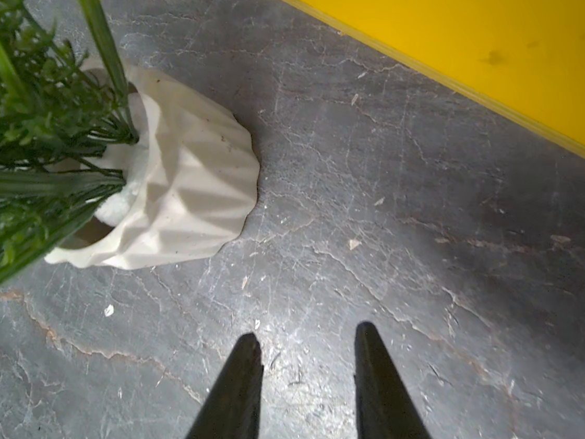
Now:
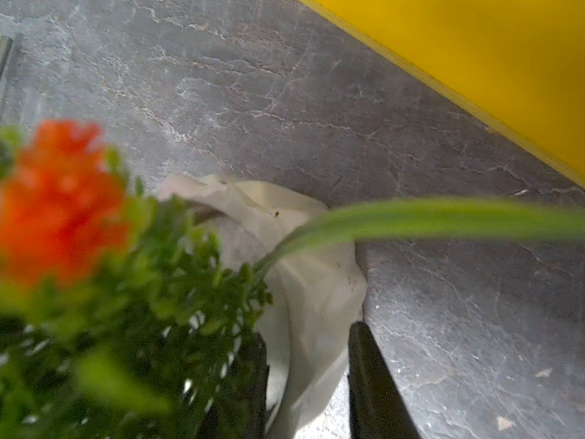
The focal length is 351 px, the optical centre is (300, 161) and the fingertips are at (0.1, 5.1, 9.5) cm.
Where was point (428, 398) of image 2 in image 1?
[302, 237]
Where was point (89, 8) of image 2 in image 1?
out of view
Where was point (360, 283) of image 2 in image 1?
[251, 160]
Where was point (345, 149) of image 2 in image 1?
[242, 66]
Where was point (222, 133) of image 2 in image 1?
[154, 71]
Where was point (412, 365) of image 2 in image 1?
[290, 215]
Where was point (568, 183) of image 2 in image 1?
[393, 62]
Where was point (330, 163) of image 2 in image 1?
[232, 79]
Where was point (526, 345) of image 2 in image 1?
[367, 184]
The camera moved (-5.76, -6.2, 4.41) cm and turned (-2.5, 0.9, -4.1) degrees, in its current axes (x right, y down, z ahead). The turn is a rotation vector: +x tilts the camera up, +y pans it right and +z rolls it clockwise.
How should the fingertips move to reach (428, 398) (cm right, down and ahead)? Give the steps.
In image 1: (302, 237)
Lens distortion: small
With the camera's turn undone = (302, 237) rotated by (2.5, -0.9, 4.1) degrees = (292, 221)
Disparity in y = 221 − 398 = -177 px
Pixels from centre = 221 − 161 = 60 px
Depth = (focal length × move down − pixels from centre × move ahead) ÷ disparity = (351 × (-6.2) − 60 × 4.41) ÷ (-177) = (-2176.2 − 264.6) ÷ (-177) = -2440.8 ÷ (-177) = 13.8 cm
Right of the camera ≈ 5.0 cm
Down from the camera ≈ 8.7 cm
Offset = (right, down, depth) − fingertips = (5.0, 8.7, 13.8) − (0.1, 5.1, 9.5) = (4.9, 3.6, 4.3) cm
Between the fingers? no
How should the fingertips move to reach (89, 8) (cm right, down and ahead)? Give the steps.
In image 1: out of view, so can't triangulate
Depth ≈ 25.1 cm
Right of the camera ≈ -15.1 cm
Down from the camera ≈ -10.2 cm
Offset = (right, down, depth) − fingertips = (-15.1, -10.2, 25.1) − (0.1, 5.1, 9.5) = (-15.2, -15.3, 15.6) cm
Between the fingers? no
